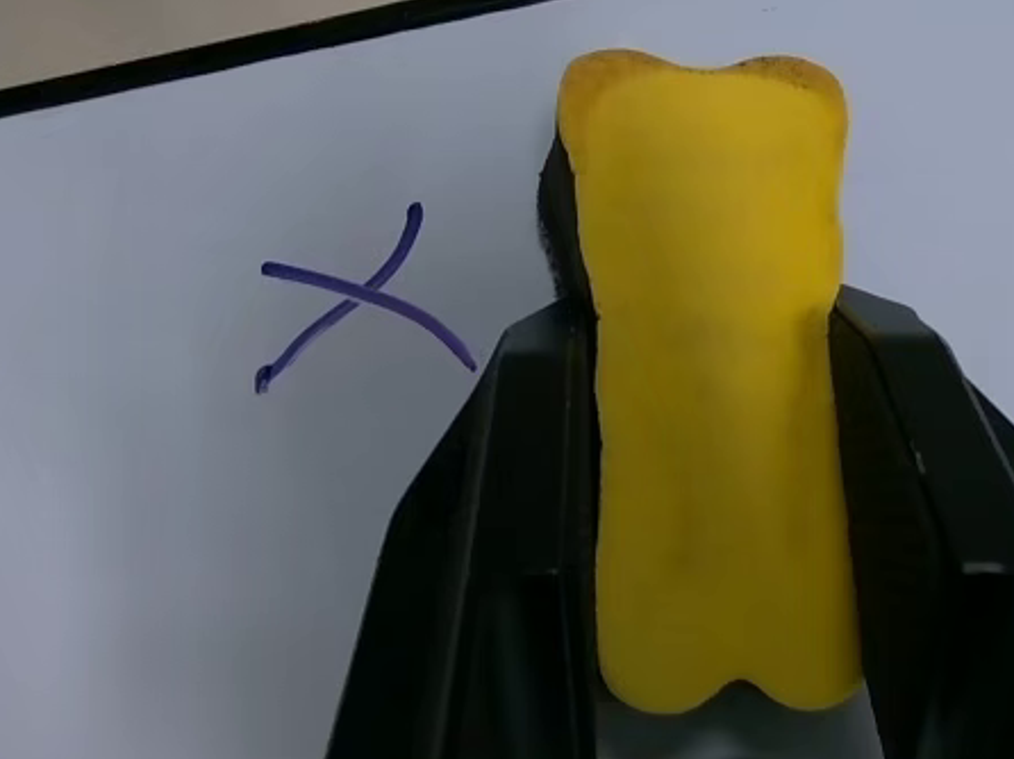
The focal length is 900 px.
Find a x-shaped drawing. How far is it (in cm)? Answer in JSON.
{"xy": [364, 298], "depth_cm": 11.3}
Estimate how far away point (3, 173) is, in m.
0.12
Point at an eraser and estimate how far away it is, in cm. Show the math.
Position in the image: (715, 387)
Opposite edges: (701, 68), (718, 688)
Apparent span = sqrt((718 - 701)^2 + (688 - 68)^2) = 620 px
Physical span ≈ 6.3 cm
Depth = focal length * physical span / apparent span = 900 * 6.3 / 620 = 9.1 cm
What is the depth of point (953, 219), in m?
0.12
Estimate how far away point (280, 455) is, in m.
0.11
